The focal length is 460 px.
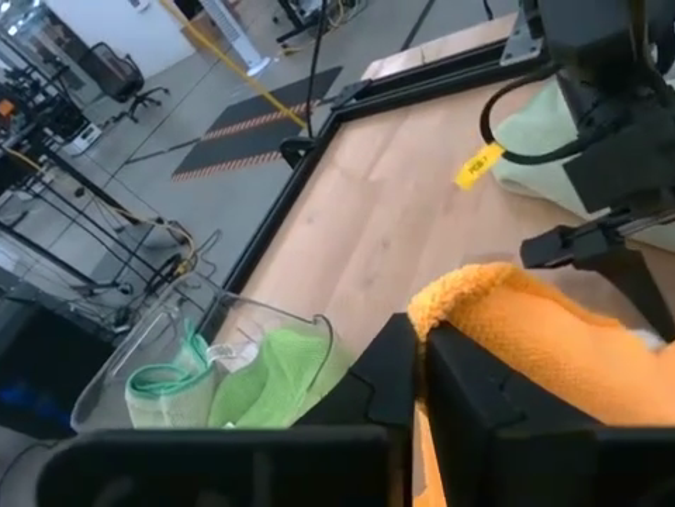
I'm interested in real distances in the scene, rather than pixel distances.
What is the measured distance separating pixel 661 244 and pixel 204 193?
3210mm

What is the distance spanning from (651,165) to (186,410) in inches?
14.46

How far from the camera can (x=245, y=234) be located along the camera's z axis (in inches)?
101.20

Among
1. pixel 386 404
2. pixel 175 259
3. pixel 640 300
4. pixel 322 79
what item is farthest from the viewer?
pixel 322 79

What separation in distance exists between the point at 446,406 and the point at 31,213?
405.6 centimetres

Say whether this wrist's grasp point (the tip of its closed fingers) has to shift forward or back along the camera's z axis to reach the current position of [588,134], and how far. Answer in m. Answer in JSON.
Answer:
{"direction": "forward", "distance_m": 0.129}

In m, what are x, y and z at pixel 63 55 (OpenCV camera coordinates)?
(-2.621, -1.903, 4.590)

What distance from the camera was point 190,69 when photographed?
17.064 ft

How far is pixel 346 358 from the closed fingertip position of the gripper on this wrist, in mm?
221

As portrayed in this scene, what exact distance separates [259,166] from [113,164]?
8.984ft

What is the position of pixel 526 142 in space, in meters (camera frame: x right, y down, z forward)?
(0.189, -0.111, 0.441)

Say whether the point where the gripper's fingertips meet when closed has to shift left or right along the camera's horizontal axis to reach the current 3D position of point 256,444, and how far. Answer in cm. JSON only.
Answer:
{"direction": "left", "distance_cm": 2.6}

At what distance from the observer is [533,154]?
428mm

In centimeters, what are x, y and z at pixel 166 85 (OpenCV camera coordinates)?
(-189.3, -187.5, 523.9)

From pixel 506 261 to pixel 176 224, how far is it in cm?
299.4

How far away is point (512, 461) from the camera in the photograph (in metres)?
0.051

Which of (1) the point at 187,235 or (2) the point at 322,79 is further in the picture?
(2) the point at 322,79

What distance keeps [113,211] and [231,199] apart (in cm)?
95.4

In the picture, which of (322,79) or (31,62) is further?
(31,62)

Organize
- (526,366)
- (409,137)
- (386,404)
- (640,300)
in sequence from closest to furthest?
(386,404) → (526,366) → (640,300) → (409,137)

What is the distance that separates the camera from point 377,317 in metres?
0.435

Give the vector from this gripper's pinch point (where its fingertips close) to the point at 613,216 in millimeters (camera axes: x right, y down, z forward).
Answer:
(155, -44, 165)

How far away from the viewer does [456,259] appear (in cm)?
42.2

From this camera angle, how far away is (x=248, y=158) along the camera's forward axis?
127.77 inches

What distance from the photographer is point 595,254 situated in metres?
0.271

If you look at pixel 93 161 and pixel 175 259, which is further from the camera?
pixel 93 161

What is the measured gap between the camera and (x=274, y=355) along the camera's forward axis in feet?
1.235
